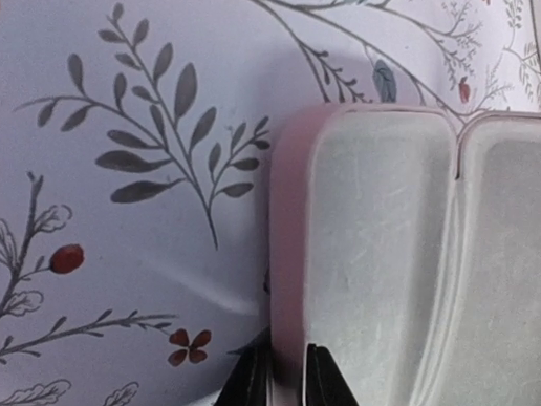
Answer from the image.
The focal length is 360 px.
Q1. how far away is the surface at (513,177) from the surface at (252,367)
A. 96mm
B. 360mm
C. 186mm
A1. A.

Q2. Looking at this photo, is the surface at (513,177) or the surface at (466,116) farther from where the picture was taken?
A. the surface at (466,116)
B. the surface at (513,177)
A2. A.

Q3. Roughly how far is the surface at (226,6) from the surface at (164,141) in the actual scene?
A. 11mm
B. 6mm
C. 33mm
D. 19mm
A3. C.

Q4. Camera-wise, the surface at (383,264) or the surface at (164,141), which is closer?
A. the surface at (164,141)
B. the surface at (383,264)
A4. A.

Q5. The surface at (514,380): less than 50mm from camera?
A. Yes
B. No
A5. B.

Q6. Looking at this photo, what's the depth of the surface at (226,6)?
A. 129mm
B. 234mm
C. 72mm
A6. C.

